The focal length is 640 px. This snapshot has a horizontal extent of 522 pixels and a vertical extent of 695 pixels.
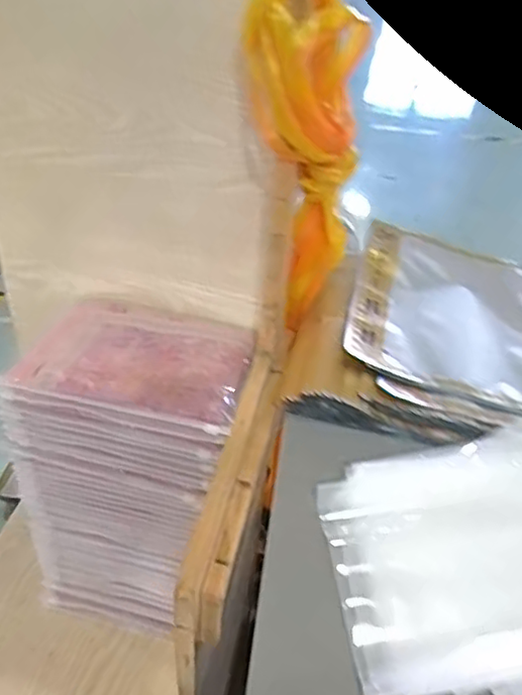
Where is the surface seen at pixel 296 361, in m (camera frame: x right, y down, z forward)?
(0.036, 0.014, 0.647)

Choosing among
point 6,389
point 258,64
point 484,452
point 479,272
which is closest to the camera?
point 258,64

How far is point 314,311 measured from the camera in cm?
68.3

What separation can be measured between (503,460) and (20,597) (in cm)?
64.7

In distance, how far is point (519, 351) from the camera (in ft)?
2.19

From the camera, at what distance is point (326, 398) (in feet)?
1.94

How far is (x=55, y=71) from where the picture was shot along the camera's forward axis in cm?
55.7

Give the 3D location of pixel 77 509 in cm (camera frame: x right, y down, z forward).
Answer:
(-20.2, 17.8, 71.8)

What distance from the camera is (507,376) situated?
63.9cm

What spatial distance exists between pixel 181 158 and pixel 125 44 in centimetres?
10.8

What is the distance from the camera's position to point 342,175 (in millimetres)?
544

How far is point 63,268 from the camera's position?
28.09 inches

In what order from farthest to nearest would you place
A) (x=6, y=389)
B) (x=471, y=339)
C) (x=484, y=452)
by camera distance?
(x=471, y=339) > (x=6, y=389) > (x=484, y=452)

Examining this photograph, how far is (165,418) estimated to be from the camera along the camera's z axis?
1.928 ft

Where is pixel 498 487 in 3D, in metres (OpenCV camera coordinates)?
(0.195, 0.115, 0.535)

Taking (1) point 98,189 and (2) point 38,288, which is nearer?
(1) point 98,189

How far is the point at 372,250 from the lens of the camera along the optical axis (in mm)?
736

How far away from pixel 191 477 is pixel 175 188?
28.3 centimetres

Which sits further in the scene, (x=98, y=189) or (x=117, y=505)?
(x=117, y=505)

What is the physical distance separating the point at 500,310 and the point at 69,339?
464 millimetres

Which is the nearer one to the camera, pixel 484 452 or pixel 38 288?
pixel 484 452

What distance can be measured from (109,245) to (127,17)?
23.6cm

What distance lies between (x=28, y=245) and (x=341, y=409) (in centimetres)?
38.1
